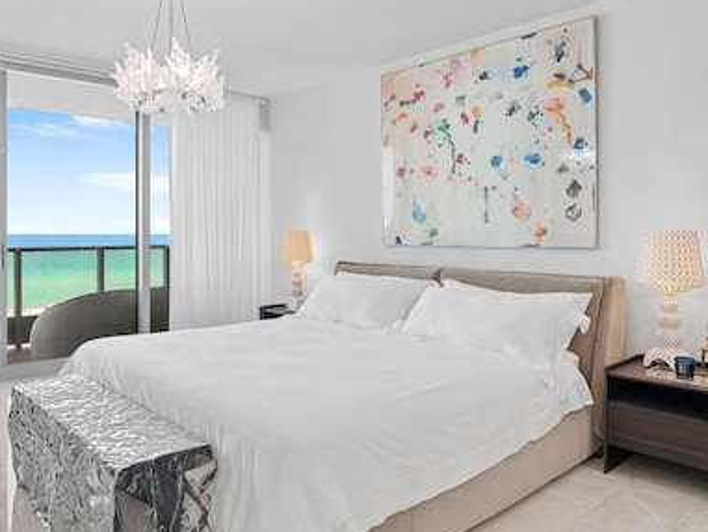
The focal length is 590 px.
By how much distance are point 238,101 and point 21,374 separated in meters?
3.13

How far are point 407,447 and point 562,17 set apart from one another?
9.47 ft

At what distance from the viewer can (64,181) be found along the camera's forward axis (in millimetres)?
4609

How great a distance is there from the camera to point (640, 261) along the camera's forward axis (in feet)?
10.5

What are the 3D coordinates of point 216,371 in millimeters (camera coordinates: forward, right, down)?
(2611, -623, 468)

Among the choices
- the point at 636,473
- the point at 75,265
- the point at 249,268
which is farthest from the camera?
the point at 249,268

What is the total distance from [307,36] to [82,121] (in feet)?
7.07

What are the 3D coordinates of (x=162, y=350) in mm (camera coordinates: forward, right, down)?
(2960, -993, 435)

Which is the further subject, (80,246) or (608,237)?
(80,246)

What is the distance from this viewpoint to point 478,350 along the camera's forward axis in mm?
3234

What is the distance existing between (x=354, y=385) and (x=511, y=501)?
2.94ft

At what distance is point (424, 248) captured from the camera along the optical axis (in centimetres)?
454

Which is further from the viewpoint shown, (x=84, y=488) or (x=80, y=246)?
(x=80, y=246)

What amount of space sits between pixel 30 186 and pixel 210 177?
1591mm

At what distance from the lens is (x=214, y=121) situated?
17.6ft

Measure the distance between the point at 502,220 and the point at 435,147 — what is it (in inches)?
29.5

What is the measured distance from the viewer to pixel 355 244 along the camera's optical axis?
5.06 m

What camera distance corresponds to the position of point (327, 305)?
4.23 m

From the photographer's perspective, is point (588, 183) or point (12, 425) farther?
point (588, 183)

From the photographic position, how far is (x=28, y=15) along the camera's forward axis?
337 centimetres

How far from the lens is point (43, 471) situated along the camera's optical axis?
2309 millimetres

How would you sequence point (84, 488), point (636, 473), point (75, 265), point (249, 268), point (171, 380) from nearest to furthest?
point (84, 488) → point (171, 380) → point (636, 473) → point (75, 265) → point (249, 268)

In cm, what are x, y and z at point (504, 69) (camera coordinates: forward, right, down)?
(396, 98, -130)
